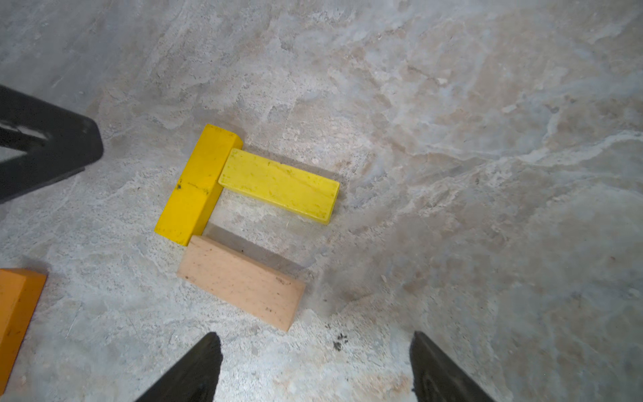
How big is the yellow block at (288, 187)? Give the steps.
Real size: about 9.1 cm
Edge pixels: (224, 167), (334, 203)
Size in pixels = sqrt((334 - 224)^2 + (203 - 167)^2) = 116 px
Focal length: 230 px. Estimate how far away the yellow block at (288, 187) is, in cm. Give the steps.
Distance = focal length * real size / size in pixels = 230 * 9.1 / 116 = 18.0 cm
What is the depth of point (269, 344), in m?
0.164
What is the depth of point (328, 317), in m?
0.163
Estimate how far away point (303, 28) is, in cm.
21.6
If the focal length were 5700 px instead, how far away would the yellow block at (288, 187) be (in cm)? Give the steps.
Distance = focal length * real size / size in pixels = 5700 * 9.1 / 116 = 447.2 cm
